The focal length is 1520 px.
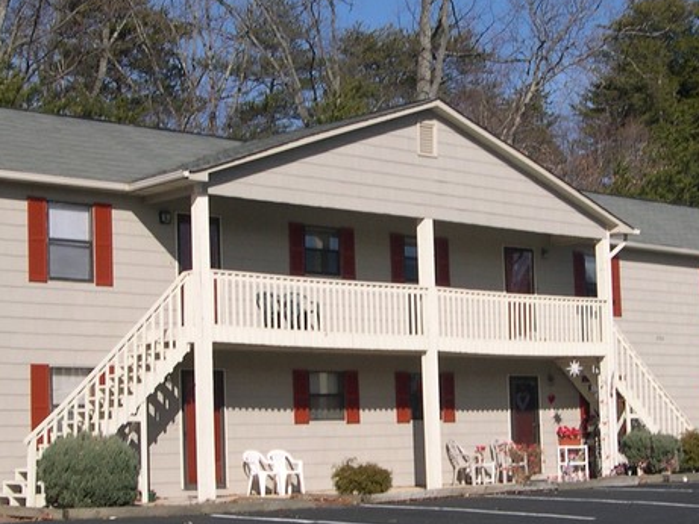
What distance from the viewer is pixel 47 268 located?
2408 centimetres

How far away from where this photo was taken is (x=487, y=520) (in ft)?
65.8

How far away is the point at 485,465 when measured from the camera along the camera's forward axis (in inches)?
1166

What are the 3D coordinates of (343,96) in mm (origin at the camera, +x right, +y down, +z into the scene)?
(-167, -4727, 43595)

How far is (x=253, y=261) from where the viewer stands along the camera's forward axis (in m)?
27.1

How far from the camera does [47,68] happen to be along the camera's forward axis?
155 feet

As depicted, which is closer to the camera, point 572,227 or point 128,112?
point 572,227

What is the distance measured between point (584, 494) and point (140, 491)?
7.33 metres

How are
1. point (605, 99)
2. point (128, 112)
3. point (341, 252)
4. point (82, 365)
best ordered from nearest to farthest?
point (82, 365), point (341, 252), point (128, 112), point (605, 99)

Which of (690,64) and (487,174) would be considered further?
(690,64)

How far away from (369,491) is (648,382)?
29.1 ft

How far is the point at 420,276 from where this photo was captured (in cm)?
2765

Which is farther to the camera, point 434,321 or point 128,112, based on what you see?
point 128,112

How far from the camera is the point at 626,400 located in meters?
31.2

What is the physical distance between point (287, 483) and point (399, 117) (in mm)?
6877

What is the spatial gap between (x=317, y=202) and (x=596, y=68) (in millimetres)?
31718

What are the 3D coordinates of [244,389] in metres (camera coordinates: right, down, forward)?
(-1.83, 2.24, 26.67)

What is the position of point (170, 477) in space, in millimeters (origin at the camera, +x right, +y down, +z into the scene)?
(-2968, 3588, 25295)

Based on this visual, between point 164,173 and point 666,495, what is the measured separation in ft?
31.5

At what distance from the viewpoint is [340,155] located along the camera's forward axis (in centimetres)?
2666

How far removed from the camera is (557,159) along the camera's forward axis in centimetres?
5548

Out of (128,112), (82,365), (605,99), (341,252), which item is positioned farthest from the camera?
(605,99)

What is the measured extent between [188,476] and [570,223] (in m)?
9.71
